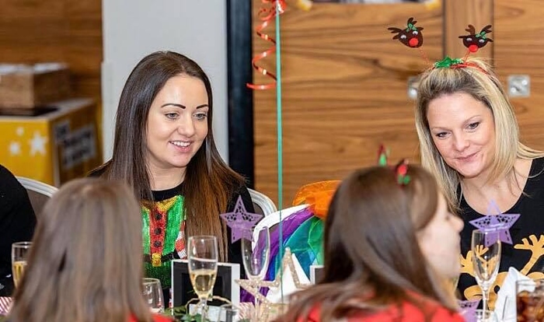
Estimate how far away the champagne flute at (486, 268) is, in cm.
365.4
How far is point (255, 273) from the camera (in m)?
3.702
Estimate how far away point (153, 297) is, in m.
3.816
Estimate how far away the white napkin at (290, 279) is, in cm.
385.1
